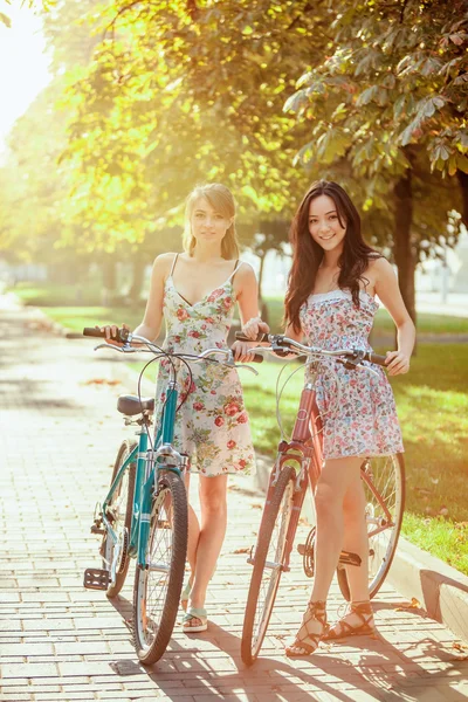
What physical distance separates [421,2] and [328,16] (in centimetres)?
833

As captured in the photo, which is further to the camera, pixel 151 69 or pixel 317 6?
pixel 151 69

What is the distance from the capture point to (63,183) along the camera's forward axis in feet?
197

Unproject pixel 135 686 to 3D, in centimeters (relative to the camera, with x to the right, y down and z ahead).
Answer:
(-39, 132, 909)

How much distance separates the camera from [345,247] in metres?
10.2

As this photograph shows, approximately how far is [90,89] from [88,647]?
21.9m

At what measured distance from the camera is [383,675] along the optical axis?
31.4 ft

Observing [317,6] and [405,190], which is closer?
[317,6]

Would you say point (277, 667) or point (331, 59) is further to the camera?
point (331, 59)

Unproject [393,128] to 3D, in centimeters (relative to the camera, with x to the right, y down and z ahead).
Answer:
(123, -172, 1784)

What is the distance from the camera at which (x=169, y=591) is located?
30.0 feet

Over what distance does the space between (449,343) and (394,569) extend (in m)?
39.4

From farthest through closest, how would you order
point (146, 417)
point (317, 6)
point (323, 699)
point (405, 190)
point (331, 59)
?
point (405, 190) > point (317, 6) > point (331, 59) > point (146, 417) > point (323, 699)

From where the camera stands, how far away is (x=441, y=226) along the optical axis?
42424 millimetres

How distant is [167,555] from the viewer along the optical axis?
954cm

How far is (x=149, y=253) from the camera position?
262ft

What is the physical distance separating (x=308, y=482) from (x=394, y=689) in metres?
1.18

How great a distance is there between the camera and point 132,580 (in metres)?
12.3

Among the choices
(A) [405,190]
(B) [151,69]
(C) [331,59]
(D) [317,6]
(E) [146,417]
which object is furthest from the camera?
(A) [405,190]

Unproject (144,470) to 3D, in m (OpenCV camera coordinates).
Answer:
(-0.40, 0.53, 10.32)

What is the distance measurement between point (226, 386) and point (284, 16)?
14.3 meters

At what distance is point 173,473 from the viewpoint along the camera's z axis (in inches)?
380

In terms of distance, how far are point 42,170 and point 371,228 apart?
95.8ft
